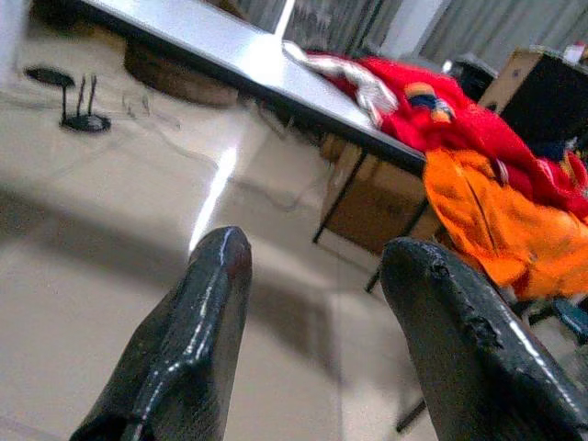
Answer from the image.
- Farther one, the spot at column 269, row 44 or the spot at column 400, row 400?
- the spot at column 400, row 400
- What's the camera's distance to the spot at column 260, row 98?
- approximately 53.6 centimetres
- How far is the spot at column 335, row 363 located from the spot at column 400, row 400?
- approximately 19.8 centimetres
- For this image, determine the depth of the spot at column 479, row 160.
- approximately 56.0 centimetres
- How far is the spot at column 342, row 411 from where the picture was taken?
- approximately 93.3 centimetres
